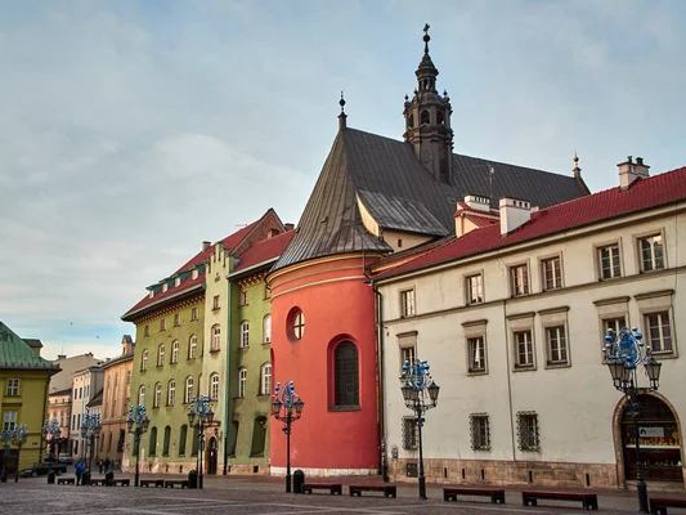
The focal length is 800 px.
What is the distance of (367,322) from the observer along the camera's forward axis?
3709 centimetres

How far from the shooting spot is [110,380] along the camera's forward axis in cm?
7822

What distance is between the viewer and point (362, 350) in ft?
121

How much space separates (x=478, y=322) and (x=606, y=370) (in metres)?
5.80

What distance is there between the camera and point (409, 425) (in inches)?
1317

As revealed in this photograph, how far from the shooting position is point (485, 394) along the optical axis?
29573mm

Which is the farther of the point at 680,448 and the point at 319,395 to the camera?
the point at 319,395

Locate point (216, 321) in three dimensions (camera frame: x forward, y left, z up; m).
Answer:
(50.44, 7.92, -4.00)

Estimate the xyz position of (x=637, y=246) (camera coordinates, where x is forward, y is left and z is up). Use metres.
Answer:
(25.24, -9.28, 0.34)

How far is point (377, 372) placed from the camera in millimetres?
35807

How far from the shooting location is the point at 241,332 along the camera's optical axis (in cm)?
4899

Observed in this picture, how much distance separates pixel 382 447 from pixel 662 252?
15266mm

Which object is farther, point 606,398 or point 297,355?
point 297,355

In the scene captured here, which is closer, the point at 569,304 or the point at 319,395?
the point at 569,304

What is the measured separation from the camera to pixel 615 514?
17445mm

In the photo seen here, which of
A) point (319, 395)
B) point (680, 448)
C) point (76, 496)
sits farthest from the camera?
point (319, 395)

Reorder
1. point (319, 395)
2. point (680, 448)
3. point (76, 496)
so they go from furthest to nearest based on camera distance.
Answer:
point (319, 395), point (76, 496), point (680, 448)

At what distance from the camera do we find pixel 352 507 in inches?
791

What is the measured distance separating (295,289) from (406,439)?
10888 mm

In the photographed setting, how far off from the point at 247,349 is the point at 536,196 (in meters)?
20.9

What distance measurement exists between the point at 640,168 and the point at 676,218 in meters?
5.78

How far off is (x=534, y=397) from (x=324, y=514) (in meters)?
11.9

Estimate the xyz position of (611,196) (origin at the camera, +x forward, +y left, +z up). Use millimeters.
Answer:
(28478, -9555, 2172)
